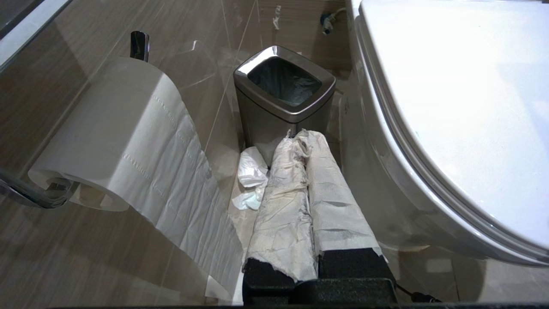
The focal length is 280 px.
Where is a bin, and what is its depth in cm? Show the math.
Pixel: (285, 86)
Opposite edges: (241, 122), (327, 71)
Apparent size = sqrt((327 - 241)^2 + (122 - 71)^2) = 100 px
Real size ≈ 26.4 cm
Depth = focal length * real size / apparent size = 280 * 26.4 / 100 = 73.9 cm
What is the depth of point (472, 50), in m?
0.457
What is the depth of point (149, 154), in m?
0.197
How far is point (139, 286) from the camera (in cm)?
37.2
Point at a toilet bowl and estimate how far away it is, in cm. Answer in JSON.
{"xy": [444, 106], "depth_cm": 40.0}
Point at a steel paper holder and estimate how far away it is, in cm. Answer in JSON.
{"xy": [16, 189], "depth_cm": 12.7}
